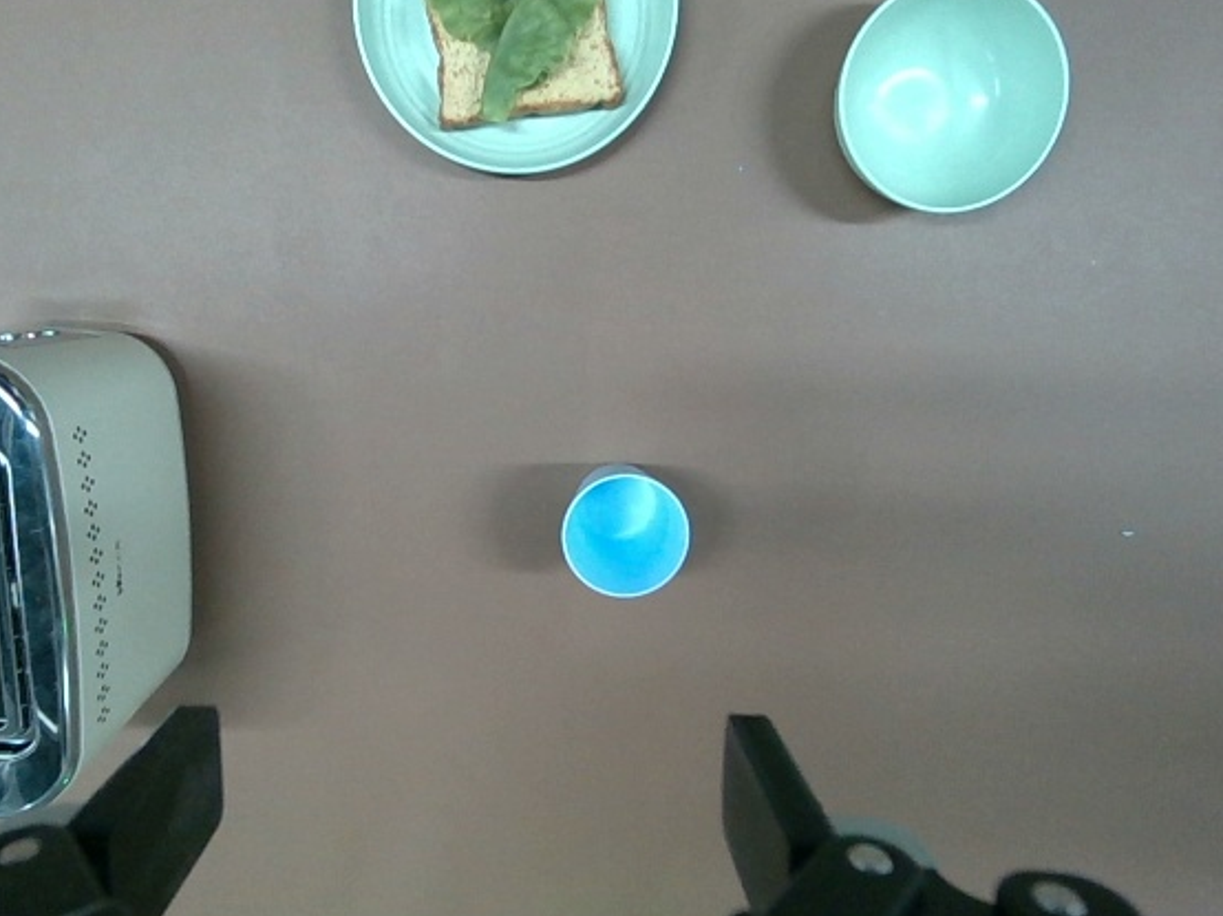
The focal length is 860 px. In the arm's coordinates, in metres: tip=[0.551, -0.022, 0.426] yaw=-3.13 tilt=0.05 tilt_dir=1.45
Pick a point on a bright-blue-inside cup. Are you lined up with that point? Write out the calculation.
Bright-blue-inside cup: at (625, 526)
Where the gripper would land: (517, 441)
Gap right in the picture ≈ 0.073 m
Gap up in the picture ≈ -0.059 m
Picture right, in the arm's axes = (cos(yaw), sin(yaw)) = (cos(-3.13), sin(-3.13)) = (-1.000, -0.012)
Picture up, in the arm's axes = (-sin(yaw), cos(yaw)) = (0.012, -1.000)
Move = gap right × picture right + gap up × picture up = 0.073 × (-1.000, -0.012) + (-0.059) × (0.012, -1.000) = (-0.074, 0.058) m
Goal = tip + move = (0.551, -0.022) + (-0.074, 0.058) = (0.477, 0.036) m
Length of the move = √((-0.074)² + 0.058²) = 0.094 m
Lined up (within 0.02 m)? 0.094 ≥ 0.02, so no
